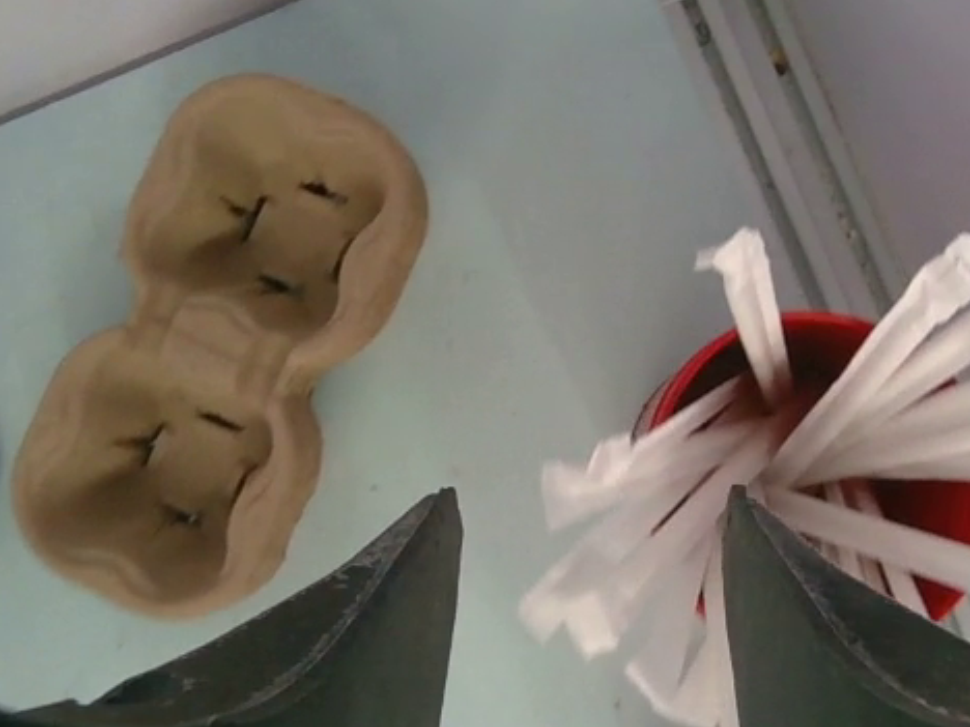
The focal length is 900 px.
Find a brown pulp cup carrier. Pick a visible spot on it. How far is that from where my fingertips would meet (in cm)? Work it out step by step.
Where the fingertips would meet: at (588, 514), depth ≈ 14.9 cm
Brown pulp cup carrier: at (276, 214), depth ≈ 38.8 cm
Forward = object depth - fingertip depth = 38.8 - 14.9 = 23.9 cm
Right of the fingertips ≈ -13.9 cm
Down from the fingertips ≈ -10.3 cm
Distance = √(forward² + right² + down²) = √(23.9² + (-13.9)² + (-10.3)²) = 29.5 cm
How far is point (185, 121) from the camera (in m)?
0.349
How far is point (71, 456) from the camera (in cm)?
35.6
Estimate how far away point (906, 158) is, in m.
0.392
